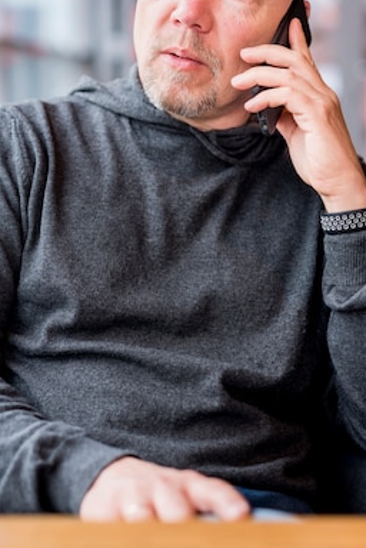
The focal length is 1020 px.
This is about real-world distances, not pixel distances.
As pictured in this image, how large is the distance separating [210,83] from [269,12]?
15 cm

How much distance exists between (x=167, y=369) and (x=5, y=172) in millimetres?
362

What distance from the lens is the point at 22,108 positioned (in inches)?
61.2

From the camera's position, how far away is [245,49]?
5.04ft

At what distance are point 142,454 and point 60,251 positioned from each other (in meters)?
0.30

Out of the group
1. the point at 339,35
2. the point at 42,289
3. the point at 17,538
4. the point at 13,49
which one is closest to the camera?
the point at 17,538

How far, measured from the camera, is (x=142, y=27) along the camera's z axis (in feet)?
5.21

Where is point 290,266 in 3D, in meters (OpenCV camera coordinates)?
(0.17, -0.01, 1.58)

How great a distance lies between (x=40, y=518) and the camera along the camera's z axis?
81 cm

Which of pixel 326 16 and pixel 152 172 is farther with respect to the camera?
pixel 326 16

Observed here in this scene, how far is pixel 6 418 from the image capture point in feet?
3.95

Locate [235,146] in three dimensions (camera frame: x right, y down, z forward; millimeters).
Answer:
(83, -202, 1621)

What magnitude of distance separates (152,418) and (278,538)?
649 mm

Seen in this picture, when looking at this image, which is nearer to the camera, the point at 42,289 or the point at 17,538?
the point at 17,538

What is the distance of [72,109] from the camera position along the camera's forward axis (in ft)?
5.26

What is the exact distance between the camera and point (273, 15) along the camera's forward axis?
159 cm

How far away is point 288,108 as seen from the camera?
59.0 inches

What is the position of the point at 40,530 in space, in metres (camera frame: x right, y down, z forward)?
(-0.11, 0.19, 0.79)

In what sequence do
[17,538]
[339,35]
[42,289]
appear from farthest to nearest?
[339,35] > [42,289] > [17,538]

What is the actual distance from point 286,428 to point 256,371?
107 mm

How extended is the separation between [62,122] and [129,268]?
27 cm

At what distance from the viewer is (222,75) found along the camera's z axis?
156cm

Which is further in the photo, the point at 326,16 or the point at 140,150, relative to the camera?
the point at 326,16
